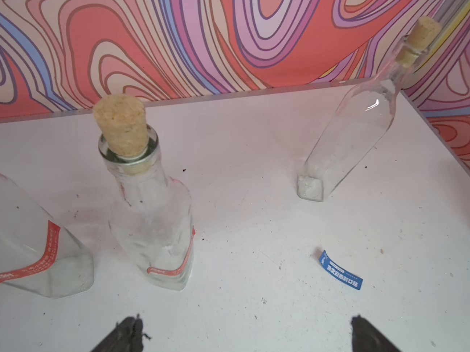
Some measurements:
Is the target, the corked bottle near (360, 122), left or right of where the fingers are? right
What's the horizontal offset of the blue label from the tool tip in this view in cm? 14.7 centimeters to the right
How far apart sideways are the gripper tips and the cork stopper near (118, 110), and in what direction in cm? 5.7 centimeters to the left
Tell me whether the jaws would still fall short of the cork stopper near (118, 110) once pushed 10 centimeters along their axis. Yes or no? no
